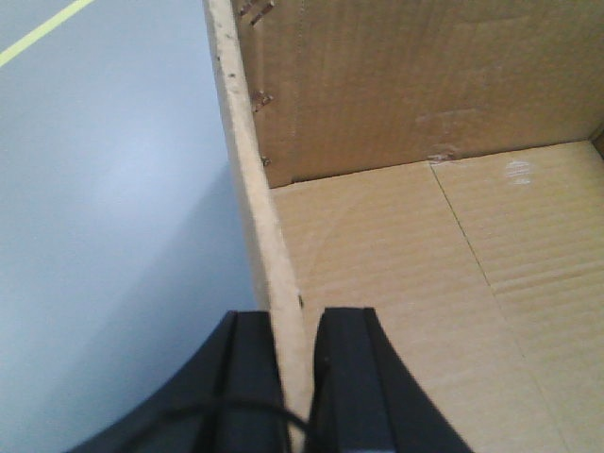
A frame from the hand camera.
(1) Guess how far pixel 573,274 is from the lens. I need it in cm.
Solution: 32.2 centimeters.
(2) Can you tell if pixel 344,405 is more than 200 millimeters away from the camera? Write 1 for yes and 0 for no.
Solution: 0
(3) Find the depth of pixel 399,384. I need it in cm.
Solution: 8.3 centimeters.
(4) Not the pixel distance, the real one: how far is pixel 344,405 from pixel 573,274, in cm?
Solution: 30.8 centimeters.
